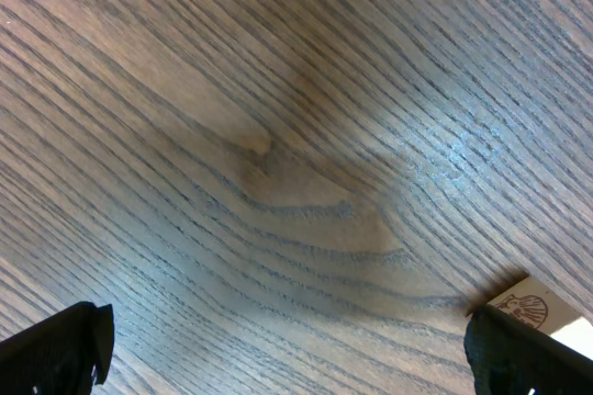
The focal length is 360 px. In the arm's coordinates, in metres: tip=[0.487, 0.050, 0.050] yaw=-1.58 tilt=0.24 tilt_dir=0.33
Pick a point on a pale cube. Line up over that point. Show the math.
Pale cube: at (538, 313)
Where the gripper would land: (284, 251)
Error right in the image: about 0.094 m
Error up in the image: about -0.015 m
Image right, in the arm's axes = (cos(yaw), sin(yaw)) = (cos(-1.58), sin(-1.58)) = (-0.009, -1.000)
Image up, in the arm's axes = (-sin(yaw), cos(yaw)) = (1.000, -0.009)
Move = error right * image right + error up * image up = 0.094 * (-0.009, -1.000) + (-0.015) * (1.000, -0.009) = (-0.016, -0.094) m
New position = tip + move = (0.487, 0.050) + (-0.016, -0.094) = (0.471, -0.044) m
Distance to move = sqrt((-0.016)^2 + (-0.094)^2) = 0.095 m
Lined up before moving (within 0.02 m)? 0.095 >= 0.02, so no
